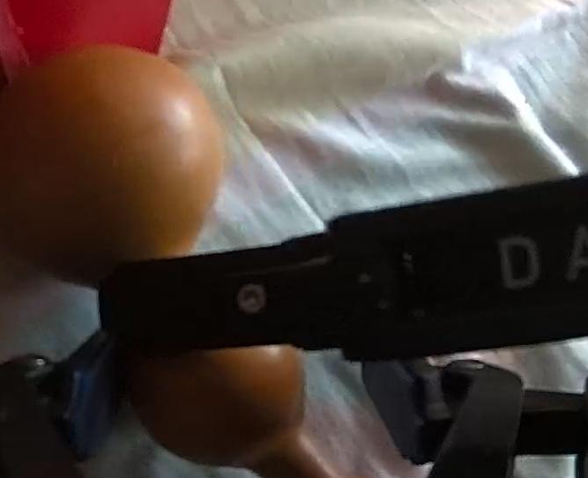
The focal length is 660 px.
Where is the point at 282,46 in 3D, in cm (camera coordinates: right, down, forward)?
(-0.3, -5.9, 19.8)

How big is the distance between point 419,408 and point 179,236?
2.10 inches

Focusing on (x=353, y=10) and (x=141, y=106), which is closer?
(x=141, y=106)

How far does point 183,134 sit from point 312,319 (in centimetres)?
4.6

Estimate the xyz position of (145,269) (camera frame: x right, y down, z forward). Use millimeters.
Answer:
(-24, 5, 107)

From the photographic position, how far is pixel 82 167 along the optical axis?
4.26 inches

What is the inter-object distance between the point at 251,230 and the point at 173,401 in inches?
2.61

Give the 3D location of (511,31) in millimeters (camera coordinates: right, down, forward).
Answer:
(84, -78, 235)

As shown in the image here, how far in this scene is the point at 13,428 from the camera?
0.08m

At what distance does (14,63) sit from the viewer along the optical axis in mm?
137

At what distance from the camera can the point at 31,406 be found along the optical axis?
0.09m

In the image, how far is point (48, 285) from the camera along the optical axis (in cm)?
15.0

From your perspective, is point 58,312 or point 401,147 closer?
point 58,312

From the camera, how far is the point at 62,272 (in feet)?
0.39

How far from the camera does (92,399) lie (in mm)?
104

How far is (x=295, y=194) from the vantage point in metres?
0.18

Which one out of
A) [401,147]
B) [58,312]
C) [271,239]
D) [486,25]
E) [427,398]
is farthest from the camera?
[486,25]

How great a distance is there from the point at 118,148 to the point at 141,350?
1.44 inches

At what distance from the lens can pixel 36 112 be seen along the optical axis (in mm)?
109

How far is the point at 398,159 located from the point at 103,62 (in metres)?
0.11

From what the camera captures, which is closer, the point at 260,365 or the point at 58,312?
the point at 260,365

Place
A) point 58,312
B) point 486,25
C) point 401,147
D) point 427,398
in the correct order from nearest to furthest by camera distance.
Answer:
1. point 427,398
2. point 58,312
3. point 401,147
4. point 486,25

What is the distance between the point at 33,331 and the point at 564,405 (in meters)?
0.12
